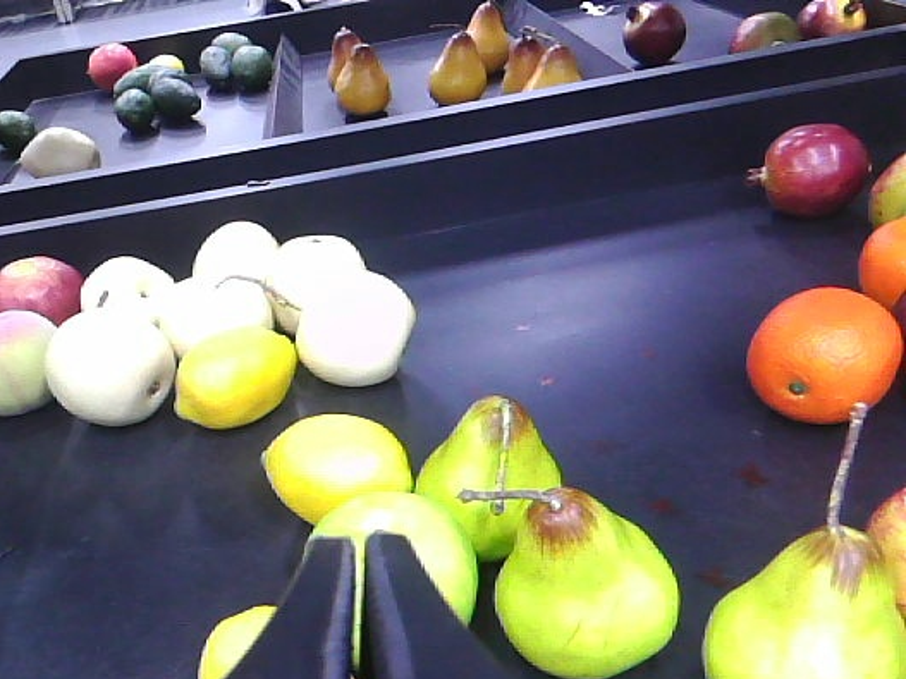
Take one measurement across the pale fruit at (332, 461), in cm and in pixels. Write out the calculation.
True span ≈ 7.6 cm
Opposite edges: (271, 484), (397, 439)
Apparent span = √((397 - 271)² + (484 - 439)²) = 134 px
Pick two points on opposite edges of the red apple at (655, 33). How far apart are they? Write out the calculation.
True span ≈ 8.0 cm
Opposite edges: (623, 33), (685, 33)
Apparent span = 685 - 623 = 62 px
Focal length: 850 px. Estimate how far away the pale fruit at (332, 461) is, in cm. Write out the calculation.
Distance from the camera = focal length × true span / apparent span = 850 × 7.6 / 134 = 48.2 cm
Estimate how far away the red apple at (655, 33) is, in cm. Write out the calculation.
Distance from the camera = focal length × true span / apparent span = 850 × 8.0 / 62 = 109.7 cm
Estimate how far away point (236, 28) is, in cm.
150.0
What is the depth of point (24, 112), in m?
1.425
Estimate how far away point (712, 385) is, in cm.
55.4
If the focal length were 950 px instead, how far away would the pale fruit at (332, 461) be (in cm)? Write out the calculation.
Distance from the camera = focal length × true span / apparent span = 950 × 7.6 / 134 = 53.9 cm
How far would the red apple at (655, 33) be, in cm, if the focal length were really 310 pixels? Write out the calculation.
Distance from the camera = focal length × true span / apparent span = 310 × 8.0 / 62 = 40.0 cm
